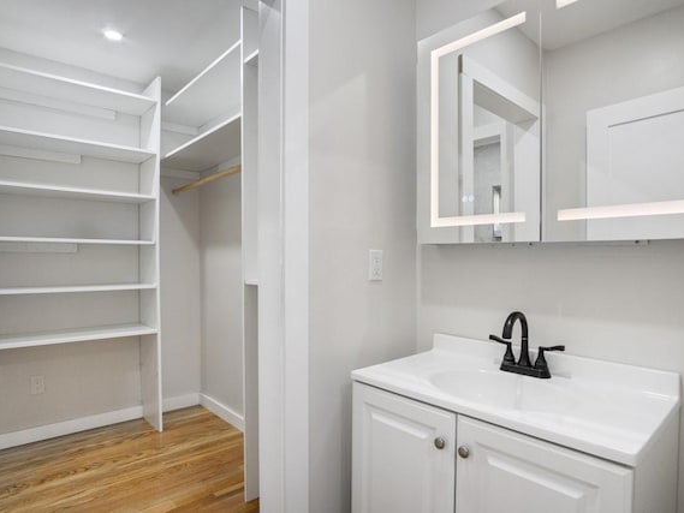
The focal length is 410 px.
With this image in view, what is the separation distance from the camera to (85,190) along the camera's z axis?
259 centimetres

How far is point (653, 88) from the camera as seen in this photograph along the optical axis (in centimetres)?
113

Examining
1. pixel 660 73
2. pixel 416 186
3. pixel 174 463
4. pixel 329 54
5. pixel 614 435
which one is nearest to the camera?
pixel 614 435

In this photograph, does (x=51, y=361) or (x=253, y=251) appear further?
(x=51, y=361)

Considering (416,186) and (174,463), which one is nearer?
(416,186)

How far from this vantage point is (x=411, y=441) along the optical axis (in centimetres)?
119

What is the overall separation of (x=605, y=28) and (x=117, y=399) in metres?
3.48

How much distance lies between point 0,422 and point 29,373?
317mm

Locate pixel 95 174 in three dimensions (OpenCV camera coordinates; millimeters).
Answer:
(-1746, -580, 2943)

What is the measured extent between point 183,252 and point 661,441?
3179 mm

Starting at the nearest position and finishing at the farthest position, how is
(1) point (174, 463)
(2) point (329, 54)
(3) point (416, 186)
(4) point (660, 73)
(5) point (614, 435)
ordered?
(5) point (614, 435), (4) point (660, 73), (2) point (329, 54), (3) point (416, 186), (1) point (174, 463)

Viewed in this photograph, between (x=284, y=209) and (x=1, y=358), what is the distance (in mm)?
2449

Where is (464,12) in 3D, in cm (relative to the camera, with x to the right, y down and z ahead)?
(48, -96, 164)

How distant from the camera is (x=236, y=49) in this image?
6.83 feet

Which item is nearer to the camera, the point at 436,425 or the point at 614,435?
the point at 614,435

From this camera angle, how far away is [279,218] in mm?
1373

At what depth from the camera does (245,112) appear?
1944 mm

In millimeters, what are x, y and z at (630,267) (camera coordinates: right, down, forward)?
(861, 32, 1233)

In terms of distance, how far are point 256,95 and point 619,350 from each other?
177 cm

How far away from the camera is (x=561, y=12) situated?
1.30 meters

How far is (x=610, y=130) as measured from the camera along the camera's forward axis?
1203mm

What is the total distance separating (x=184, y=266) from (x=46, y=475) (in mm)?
1602

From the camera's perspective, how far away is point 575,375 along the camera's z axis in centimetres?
132
